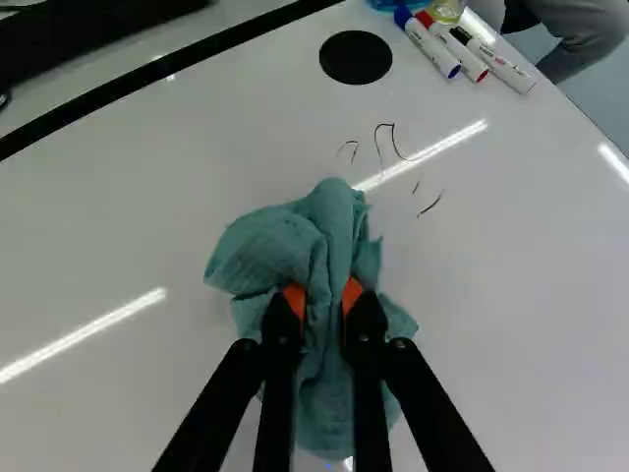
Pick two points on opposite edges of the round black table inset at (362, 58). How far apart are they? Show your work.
True span ≈ 9.2 cm
Opposite edges: (318, 58), (392, 58)
Apparent span = 392 - 318 = 74 px
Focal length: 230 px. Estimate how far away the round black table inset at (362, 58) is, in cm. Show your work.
Depth = focal length · true span / apparent span = 230 · 9.2 / 74 = 28.6 cm
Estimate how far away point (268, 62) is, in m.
0.290
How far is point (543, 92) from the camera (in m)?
0.275
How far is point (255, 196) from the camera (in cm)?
24.3
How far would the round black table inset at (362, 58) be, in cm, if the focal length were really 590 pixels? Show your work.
Depth = focal length · true span / apparent span = 590 · 9.2 / 74 = 73.4 cm
